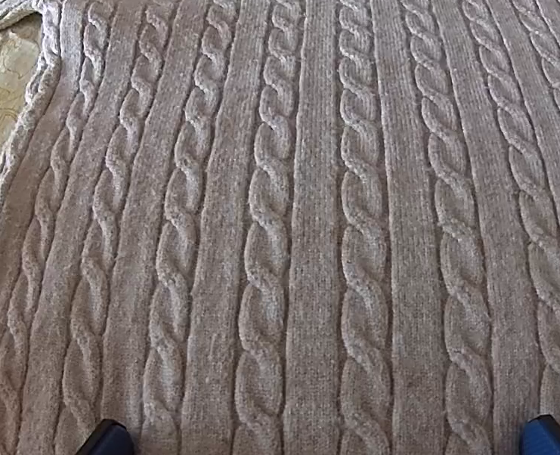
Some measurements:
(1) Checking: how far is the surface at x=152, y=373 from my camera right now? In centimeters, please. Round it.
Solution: 11 centimeters
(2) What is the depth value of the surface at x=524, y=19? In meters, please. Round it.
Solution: 0.17 meters
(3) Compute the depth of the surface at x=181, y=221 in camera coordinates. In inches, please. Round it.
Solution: 5 inches
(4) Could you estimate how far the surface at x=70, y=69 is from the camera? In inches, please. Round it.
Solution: 7 inches
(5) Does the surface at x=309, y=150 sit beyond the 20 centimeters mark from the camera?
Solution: no
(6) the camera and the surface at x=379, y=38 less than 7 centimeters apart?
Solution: no
